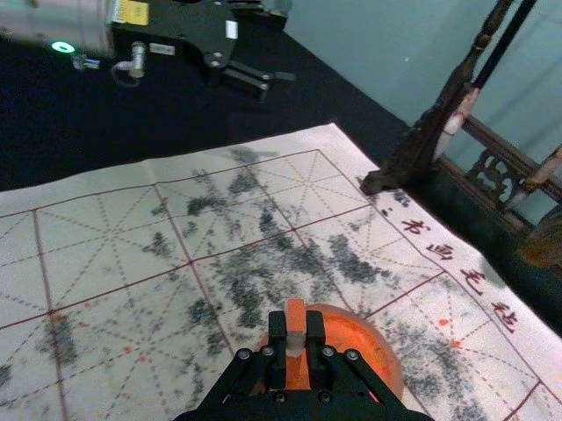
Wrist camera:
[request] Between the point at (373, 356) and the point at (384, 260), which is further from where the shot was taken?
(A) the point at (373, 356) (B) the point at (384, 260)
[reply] (B)
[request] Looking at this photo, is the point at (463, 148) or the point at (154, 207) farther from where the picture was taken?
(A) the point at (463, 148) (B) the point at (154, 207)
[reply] (A)
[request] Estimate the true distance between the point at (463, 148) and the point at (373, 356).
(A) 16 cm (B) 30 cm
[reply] (B)
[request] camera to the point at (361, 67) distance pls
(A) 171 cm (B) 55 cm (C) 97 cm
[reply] (B)
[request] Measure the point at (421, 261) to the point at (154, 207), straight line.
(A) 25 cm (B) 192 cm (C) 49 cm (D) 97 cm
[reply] (A)
